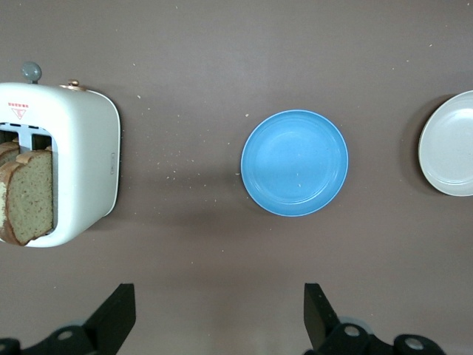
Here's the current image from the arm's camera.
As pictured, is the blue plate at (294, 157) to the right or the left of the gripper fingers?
right
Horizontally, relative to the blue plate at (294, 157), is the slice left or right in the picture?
left
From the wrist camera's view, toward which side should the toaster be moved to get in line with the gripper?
right
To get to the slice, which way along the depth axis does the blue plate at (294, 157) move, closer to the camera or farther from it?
closer
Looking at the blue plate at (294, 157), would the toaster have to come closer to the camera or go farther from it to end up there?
farther
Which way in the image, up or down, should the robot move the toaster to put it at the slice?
down
